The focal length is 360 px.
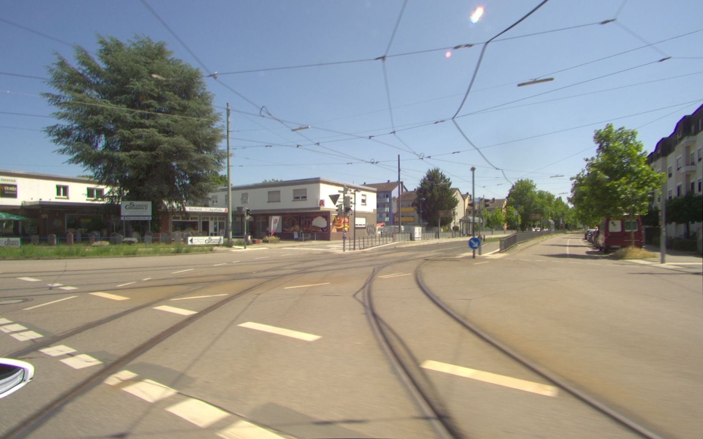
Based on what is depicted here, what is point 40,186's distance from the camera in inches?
1453

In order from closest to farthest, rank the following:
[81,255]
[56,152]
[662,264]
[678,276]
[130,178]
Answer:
[678,276]
[662,264]
[81,255]
[56,152]
[130,178]

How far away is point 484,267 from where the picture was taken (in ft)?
47.4

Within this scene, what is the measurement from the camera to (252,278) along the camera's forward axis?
11.1m

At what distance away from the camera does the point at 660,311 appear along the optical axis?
6754mm

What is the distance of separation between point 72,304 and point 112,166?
33.3 m

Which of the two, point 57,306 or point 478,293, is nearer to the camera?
point 57,306

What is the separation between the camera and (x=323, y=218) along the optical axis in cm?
4335

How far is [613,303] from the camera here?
750cm

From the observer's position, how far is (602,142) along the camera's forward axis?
69.3 ft

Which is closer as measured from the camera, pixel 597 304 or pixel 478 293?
pixel 597 304

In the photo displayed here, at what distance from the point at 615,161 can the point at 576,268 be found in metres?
9.30

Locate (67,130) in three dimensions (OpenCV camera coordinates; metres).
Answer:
(-23.35, -7.57, 29.56)

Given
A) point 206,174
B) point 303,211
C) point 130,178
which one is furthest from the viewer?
point 303,211

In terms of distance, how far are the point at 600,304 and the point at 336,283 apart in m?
6.09

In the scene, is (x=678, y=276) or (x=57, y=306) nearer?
(x=57, y=306)

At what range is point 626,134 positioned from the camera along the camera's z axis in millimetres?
20452

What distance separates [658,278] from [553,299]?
20.6 feet

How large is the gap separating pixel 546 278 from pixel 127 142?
31.8 metres

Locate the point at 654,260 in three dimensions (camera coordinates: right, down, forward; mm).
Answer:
(15120, 1630, 17939)

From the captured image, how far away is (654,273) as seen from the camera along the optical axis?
1296 cm

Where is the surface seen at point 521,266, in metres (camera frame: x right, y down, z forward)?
(6.90, 1.59, 14.61)

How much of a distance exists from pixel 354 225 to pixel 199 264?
32866 millimetres
